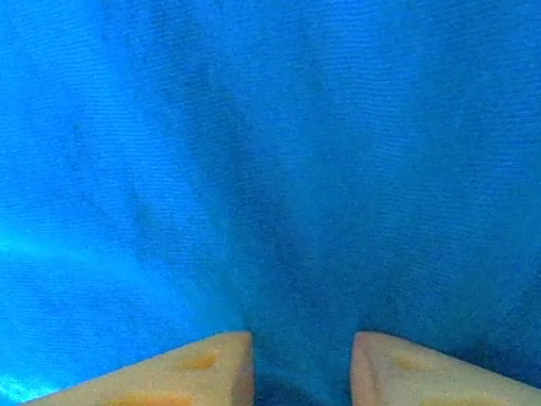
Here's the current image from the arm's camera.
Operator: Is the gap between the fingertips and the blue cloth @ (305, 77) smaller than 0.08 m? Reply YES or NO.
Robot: YES
